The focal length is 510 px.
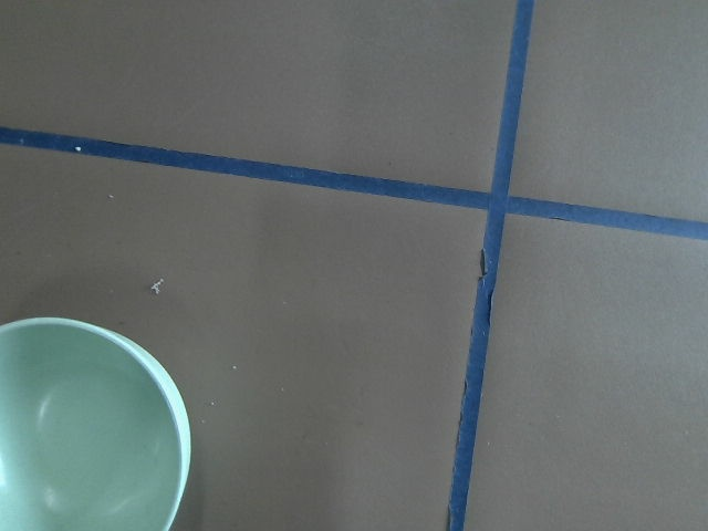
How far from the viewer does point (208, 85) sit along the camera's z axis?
0.991ft

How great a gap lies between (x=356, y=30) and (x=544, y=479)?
0.282 meters

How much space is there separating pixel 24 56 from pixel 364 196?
0.722ft

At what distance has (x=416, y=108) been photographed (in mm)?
299

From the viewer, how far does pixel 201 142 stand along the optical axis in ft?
0.988

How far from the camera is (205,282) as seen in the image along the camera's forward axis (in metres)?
0.298

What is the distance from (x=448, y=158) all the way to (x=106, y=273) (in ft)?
0.692

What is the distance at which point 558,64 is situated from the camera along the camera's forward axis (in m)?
0.299

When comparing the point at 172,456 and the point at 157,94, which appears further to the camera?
the point at 157,94

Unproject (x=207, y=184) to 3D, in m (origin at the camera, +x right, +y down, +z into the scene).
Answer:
(-0.087, -0.047, 0.300)

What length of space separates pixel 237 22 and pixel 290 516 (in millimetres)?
290

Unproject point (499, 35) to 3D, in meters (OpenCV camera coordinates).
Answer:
(0.085, -0.134, 0.300)

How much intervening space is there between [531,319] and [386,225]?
0.099 m

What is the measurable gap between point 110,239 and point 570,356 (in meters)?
0.276

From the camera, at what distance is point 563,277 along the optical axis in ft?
0.968

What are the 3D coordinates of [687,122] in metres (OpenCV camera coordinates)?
(0.194, -0.083, 0.297)

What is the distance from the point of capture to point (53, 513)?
0.280 m

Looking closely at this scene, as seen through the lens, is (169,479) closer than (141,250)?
Yes

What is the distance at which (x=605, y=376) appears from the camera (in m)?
0.293

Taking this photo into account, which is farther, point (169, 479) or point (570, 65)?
point (570, 65)

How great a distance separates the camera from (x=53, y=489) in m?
0.283
